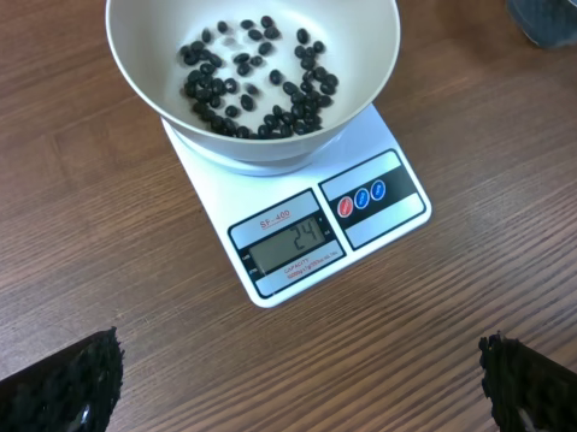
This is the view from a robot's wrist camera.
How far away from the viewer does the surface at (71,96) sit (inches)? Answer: Depth: 12.4 inches.
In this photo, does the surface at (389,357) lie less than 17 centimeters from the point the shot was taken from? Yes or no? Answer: No.
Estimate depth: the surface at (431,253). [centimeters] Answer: Its depth is about 29.8 centimeters.
